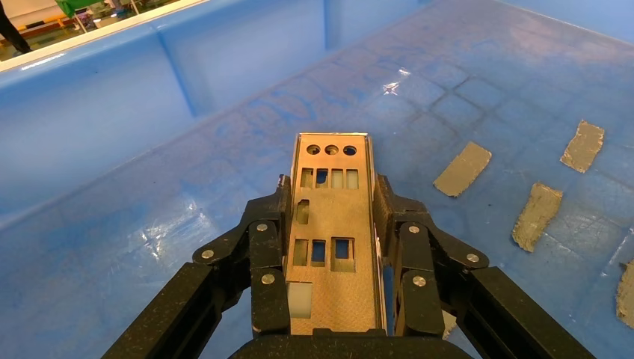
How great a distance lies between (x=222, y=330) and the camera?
144mm

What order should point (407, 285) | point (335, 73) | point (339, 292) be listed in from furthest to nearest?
1. point (335, 73)
2. point (339, 292)
3. point (407, 285)

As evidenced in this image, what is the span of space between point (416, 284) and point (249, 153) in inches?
5.65

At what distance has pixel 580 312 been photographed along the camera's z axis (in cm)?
13.7

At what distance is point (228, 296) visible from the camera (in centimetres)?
11.2

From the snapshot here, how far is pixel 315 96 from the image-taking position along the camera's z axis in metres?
0.236

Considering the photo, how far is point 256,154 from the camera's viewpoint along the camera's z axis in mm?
206

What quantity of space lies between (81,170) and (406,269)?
0.199 metres

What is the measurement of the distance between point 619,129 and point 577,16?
136mm

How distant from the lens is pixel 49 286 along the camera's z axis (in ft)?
0.528

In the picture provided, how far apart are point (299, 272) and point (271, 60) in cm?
15.9

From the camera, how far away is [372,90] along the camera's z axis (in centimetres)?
23.8

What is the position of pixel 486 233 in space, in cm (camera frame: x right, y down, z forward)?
(8.5, 2.5, 16.3)

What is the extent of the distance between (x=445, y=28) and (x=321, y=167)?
0.197 metres

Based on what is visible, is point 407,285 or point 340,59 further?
point 340,59

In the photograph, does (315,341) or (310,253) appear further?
(310,253)

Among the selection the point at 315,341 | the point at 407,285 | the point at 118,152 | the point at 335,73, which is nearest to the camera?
the point at 315,341

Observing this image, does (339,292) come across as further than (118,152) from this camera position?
No

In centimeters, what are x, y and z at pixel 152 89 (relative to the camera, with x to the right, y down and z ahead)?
(-9.9, -5.7, 19.5)

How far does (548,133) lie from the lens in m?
0.203

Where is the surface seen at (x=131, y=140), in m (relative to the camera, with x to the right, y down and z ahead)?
(-0.117, -0.027, 0.204)

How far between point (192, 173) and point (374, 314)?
0.134 m

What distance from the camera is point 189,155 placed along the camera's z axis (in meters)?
0.209
